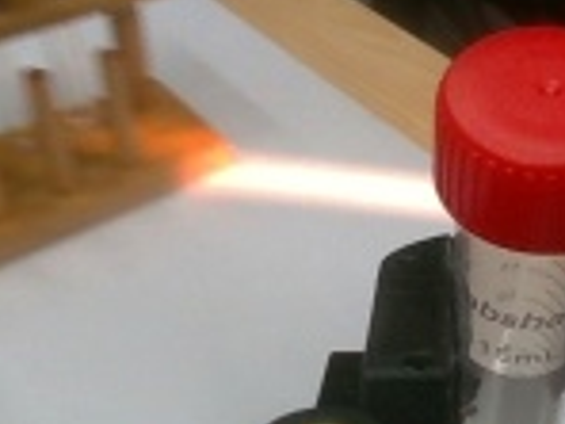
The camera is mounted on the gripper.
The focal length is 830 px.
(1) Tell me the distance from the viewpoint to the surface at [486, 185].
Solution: around 6.2 centimeters
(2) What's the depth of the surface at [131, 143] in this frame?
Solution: around 38.2 centimeters
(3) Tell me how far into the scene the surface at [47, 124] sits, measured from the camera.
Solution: around 35.5 centimeters
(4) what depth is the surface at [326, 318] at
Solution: around 33.4 centimeters
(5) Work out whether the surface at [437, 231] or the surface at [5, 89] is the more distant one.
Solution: the surface at [5, 89]
